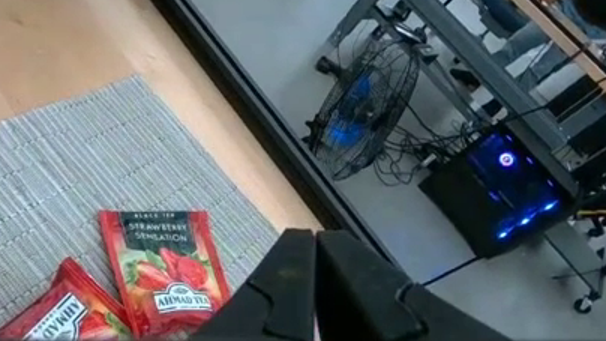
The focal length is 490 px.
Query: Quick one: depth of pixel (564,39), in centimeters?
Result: 210 centimeters
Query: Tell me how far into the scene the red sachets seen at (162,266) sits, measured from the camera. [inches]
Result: 10 inches
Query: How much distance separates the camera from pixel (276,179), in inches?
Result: 14 inches
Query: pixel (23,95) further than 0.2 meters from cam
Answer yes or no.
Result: yes
